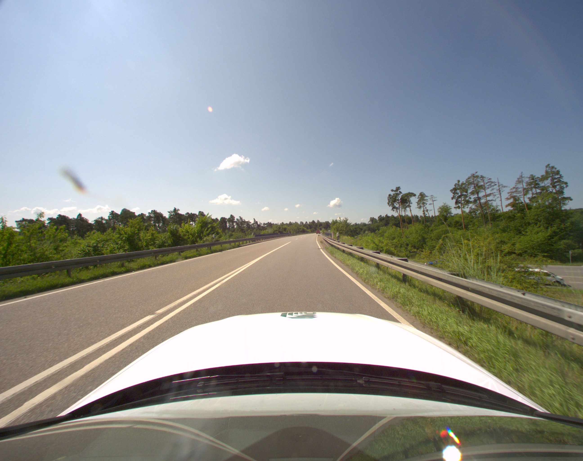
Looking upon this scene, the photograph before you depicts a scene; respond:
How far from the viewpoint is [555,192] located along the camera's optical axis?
2269 inches

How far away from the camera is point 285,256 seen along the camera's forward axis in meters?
13.1

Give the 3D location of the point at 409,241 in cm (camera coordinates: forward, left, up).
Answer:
(6418, -3358, -357)

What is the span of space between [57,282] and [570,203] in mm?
85085

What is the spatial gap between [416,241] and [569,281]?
3355cm

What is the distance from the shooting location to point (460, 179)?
73.0 m

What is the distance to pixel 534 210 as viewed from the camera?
185 feet

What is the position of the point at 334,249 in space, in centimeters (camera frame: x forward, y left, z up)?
(1536, -272, -140)

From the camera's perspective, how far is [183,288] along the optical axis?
5.99 meters

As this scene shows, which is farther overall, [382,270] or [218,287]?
[382,270]

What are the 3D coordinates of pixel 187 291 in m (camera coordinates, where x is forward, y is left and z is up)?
(5.70, 2.81, -1.60)

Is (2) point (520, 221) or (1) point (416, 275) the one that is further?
(2) point (520, 221)

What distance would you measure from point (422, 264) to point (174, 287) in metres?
6.52

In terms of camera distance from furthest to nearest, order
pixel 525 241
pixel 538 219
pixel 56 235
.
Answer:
pixel 538 219
pixel 525 241
pixel 56 235

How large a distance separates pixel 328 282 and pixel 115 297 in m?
5.42

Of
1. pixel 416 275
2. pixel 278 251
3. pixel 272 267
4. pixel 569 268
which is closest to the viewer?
pixel 416 275

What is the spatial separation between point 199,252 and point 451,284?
1441cm

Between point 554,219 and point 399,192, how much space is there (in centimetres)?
3743

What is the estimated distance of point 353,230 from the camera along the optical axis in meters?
70.2

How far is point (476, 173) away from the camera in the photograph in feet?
207

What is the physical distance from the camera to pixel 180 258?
12313 mm

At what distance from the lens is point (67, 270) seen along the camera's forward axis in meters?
6.98

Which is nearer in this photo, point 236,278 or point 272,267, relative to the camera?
point 236,278
